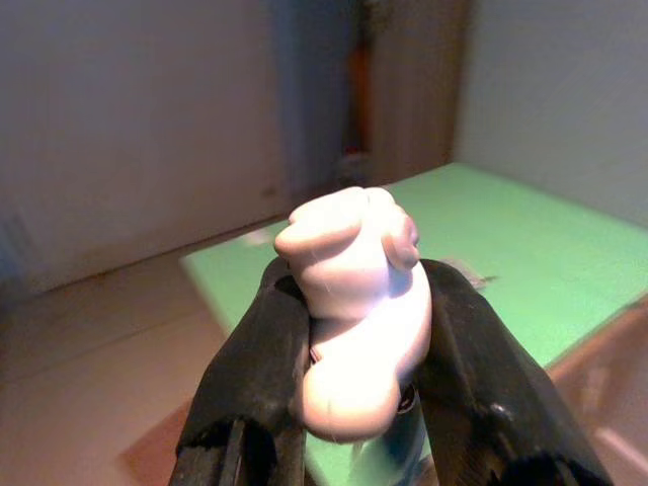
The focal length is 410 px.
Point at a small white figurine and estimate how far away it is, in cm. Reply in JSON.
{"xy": [347, 245], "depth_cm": 6.8}
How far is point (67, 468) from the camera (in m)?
0.862
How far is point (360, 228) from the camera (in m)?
0.070
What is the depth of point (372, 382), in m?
0.063
